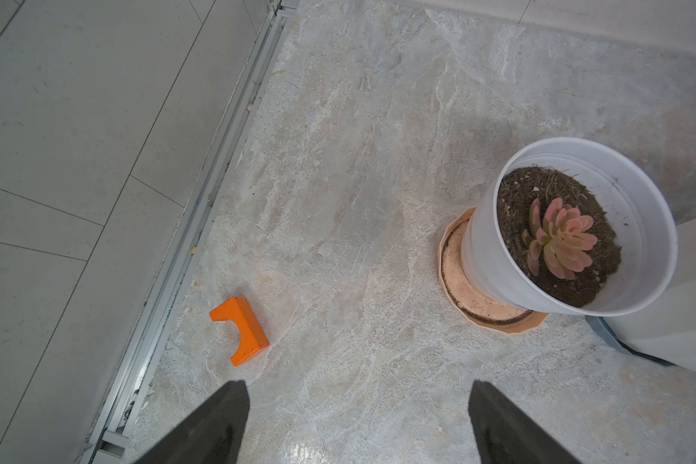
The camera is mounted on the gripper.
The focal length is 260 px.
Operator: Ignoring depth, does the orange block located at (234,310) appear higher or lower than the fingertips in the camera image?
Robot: higher
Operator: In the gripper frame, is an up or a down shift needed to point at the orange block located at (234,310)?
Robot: down
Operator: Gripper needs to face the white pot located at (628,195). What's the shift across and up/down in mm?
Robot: right: 218mm, then up: 26mm
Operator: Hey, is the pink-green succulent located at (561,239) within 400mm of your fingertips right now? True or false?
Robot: true
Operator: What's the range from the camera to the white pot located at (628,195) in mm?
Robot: ~209mm
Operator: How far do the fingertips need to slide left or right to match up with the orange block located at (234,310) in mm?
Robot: left: 127mm
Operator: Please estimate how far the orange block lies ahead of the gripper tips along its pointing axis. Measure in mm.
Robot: ~145mm
